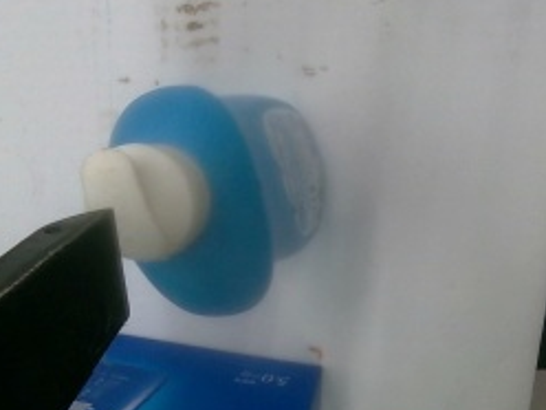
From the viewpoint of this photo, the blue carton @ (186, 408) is 27.2 centimeters away.
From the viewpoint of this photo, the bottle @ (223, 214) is 15.0 centimeters away.
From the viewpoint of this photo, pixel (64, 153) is 35.1 centimeters away.
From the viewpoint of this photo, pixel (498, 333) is 29.8 centimeters away.
